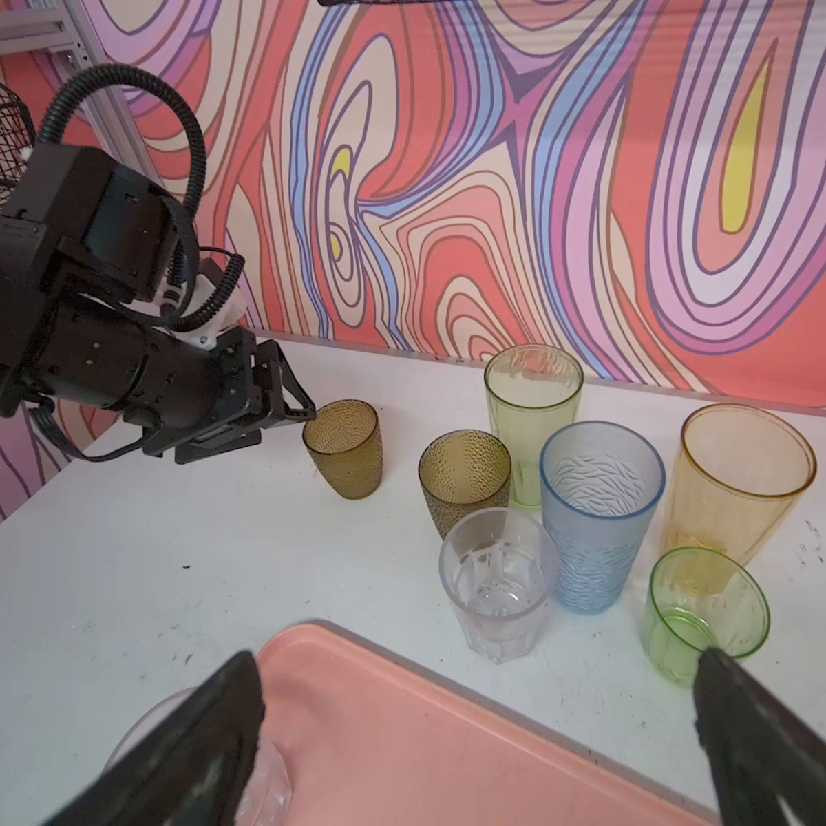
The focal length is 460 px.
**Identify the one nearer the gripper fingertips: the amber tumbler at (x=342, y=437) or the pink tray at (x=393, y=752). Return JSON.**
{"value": "pink tray"}

